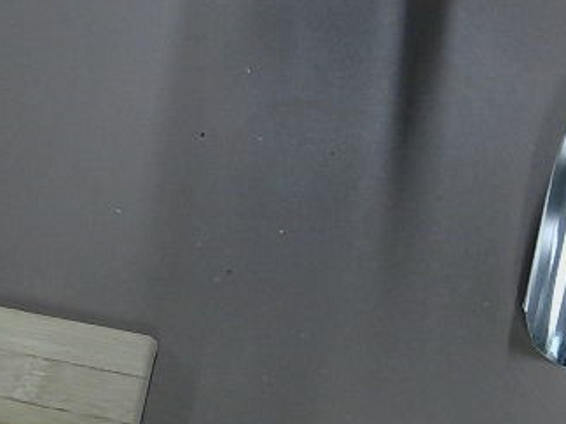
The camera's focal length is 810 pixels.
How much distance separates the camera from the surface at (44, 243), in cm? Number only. 41.7
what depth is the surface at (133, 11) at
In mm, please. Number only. 454
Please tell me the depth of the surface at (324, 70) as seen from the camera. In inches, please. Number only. 17.4
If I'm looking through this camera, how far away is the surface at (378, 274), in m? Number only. 0.409
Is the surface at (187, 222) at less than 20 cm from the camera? No.
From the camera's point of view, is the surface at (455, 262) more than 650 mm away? No.
